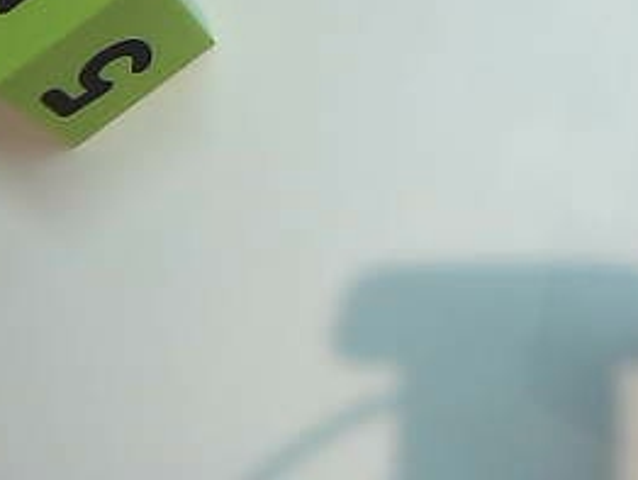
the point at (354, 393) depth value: 30 cm.
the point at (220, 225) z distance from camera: 32 cm.
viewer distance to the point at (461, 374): 29 cm.
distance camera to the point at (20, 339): 32 cm.
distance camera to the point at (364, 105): 31 cm.
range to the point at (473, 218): 30 cm.
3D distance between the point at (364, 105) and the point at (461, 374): 8 cm.
